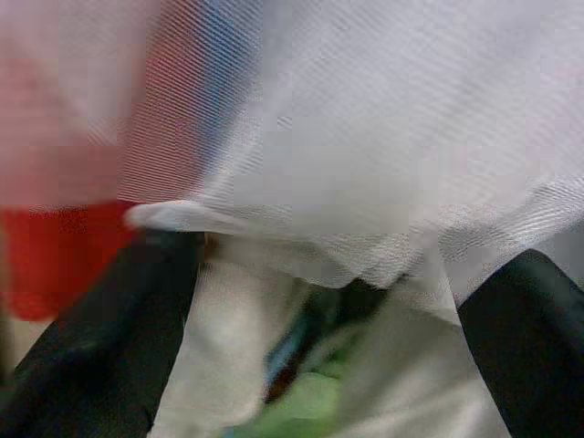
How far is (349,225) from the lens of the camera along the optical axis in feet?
0.24

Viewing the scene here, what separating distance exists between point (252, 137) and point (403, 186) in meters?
0.03

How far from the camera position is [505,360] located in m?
0.07

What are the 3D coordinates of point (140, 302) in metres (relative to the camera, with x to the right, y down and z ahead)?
(-0.026, 0.015, 0.063)

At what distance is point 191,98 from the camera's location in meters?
0.08

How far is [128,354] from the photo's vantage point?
2.41 inches

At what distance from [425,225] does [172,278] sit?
0.05 m

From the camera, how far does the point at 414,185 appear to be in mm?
70

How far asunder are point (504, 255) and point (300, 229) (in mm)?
41

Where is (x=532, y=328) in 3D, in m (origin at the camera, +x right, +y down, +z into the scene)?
(0.044, 0.021, 0.068)

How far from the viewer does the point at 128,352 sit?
61 mm

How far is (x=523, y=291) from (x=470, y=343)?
0.065 feet

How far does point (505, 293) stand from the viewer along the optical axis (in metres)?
0.07

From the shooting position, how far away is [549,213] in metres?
0.07

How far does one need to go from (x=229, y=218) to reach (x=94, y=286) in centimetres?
2.8

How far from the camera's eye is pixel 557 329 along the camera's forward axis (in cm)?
6.2

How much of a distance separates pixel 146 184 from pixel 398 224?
0.06 meters

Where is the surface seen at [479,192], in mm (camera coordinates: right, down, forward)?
(36, -4, 72)
